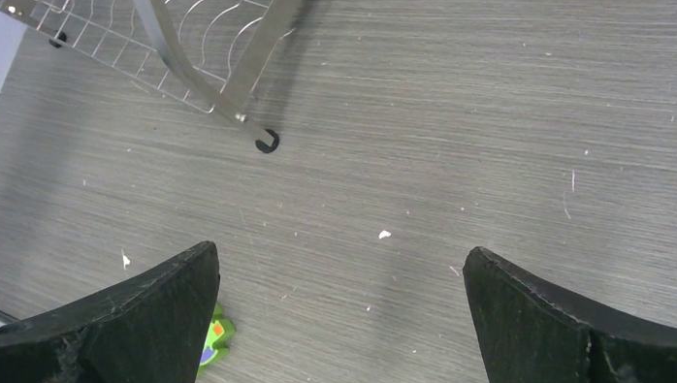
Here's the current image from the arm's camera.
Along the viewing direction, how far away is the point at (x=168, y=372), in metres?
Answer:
0.107m
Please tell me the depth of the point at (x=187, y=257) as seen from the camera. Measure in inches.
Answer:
5.0in
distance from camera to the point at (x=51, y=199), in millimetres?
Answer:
505mm
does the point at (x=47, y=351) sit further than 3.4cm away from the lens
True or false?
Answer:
True
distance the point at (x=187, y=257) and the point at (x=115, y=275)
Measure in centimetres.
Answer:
37.4cm
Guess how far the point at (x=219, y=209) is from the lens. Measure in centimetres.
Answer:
41.9cm
